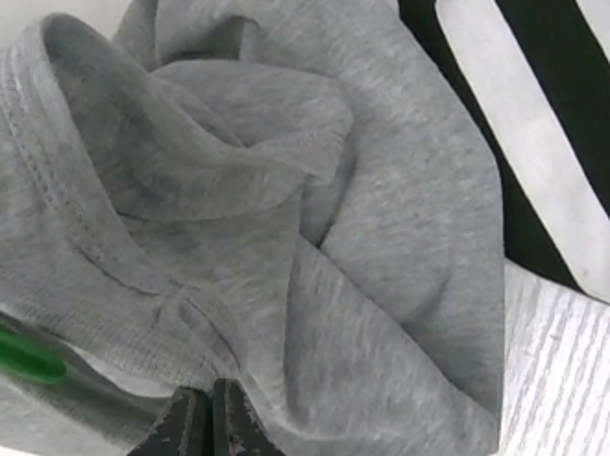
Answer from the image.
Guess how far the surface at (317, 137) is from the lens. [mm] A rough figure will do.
233
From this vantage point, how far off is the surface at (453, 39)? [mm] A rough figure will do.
252
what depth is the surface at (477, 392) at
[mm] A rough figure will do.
251
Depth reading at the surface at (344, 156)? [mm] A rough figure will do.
240
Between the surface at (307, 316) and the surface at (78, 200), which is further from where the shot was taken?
surface at (307, 316)
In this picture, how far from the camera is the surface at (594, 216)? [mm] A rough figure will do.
243
